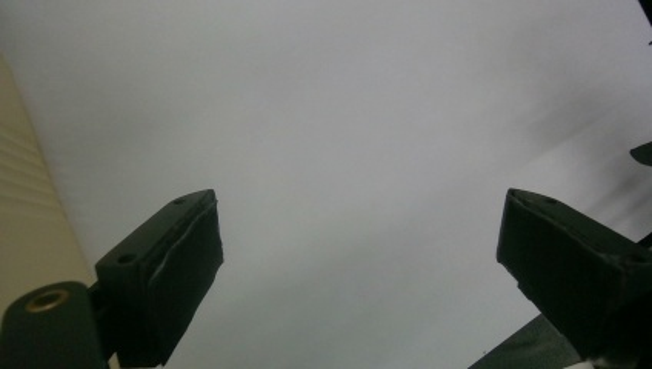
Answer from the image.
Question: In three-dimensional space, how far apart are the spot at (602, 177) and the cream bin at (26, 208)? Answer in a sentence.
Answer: I'd say 489 millimeters.

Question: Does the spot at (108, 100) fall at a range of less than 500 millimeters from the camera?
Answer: Yes.

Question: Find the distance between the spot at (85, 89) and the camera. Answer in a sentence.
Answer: It's 229 millimeters away.

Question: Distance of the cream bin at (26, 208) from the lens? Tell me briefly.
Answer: About 168 millimeters from the camera.

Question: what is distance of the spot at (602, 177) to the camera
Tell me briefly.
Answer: Maybe 358 millimeters.

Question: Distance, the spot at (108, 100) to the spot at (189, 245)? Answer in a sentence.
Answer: My estimate is 210 millimeters.

